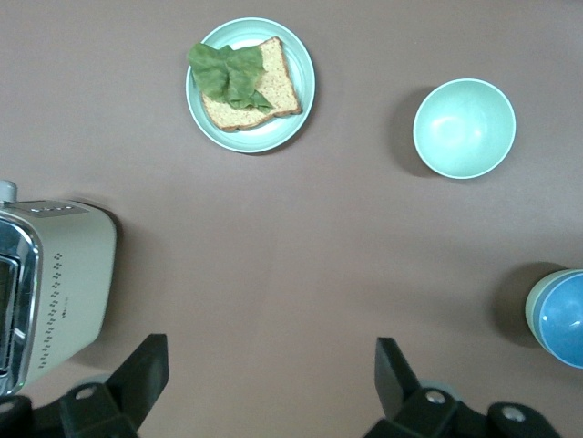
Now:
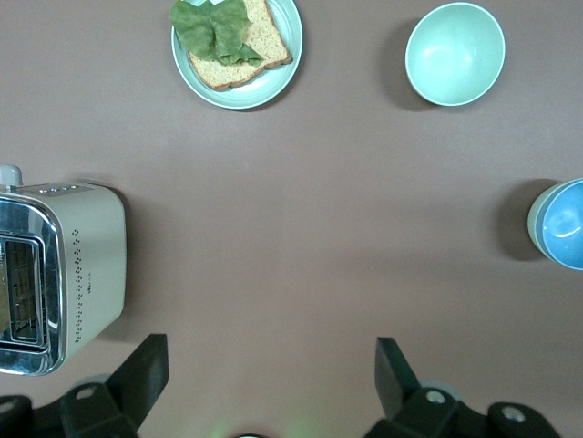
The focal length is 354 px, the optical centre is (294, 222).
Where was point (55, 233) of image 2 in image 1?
[36, 255]
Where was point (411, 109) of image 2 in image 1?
[416, 174]
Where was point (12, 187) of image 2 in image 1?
[5, 202]
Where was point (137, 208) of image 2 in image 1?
[129, 234]
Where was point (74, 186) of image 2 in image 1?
[69, 206]
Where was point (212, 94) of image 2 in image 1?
[219, 134]
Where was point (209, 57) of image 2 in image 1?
[220, 98]
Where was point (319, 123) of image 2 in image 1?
[321, 176]
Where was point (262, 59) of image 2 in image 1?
[272, 108]
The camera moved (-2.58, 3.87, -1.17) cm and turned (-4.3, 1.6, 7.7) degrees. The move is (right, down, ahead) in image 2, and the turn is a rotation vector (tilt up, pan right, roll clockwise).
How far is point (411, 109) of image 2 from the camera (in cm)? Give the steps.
In image 1: (416, 174)
Lens distortion: small
Corrected for the turn = (416, 174) rotated by (4.3, -1.6, -7.7) degrees = (397, 132)
Shift in y = 132 - 109 = 23 px
Pixels from centre = 132 - 222 = -90 px
Depth = (focal length · move down - pixels from centre · move ahead) / shift = (354 · 3.87 - (-90) · (-1.17)) / 23 = (1369.98 - 105.3) / 23 = 1264.68 / 23 = 55.0 cm
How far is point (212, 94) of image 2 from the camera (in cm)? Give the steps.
In image 1: (219, 134)
Lens distortion: small
Corrected for the turn = (219, 134) rotated by (4.3, -1.6, -7.7) degrees = (194, 117)
Shift in y = 117 - 94 = 23 px
Pixels from centre = 117 - 222 = -105 px
Depth = (focal length · move down - pixels from centre · move ahead) / shift = (354 · 3.87 - (-105) · (-1.17)) / 23 = (1369.98 - 122.85) / 23 = 1247.13 / 23 = 54.2 cm
